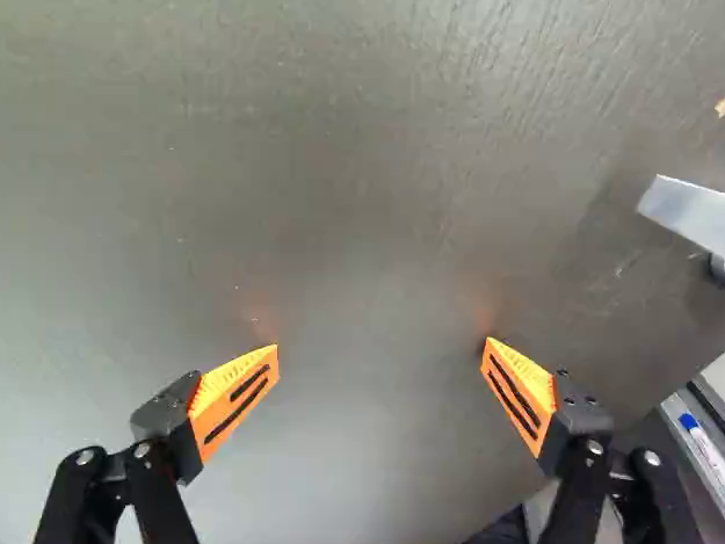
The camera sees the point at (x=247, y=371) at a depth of 5.7 inches.
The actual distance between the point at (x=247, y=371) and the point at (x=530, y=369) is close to 5.8 inches.
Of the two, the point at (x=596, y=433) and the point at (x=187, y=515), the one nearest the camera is the point at (x=187, y=515).
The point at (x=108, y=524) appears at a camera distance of 3.4 inches.
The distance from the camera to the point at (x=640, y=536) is 3.0 inches.
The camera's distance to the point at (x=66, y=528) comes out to 2.9 inches.
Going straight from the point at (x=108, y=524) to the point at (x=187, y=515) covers 1.4 inches.
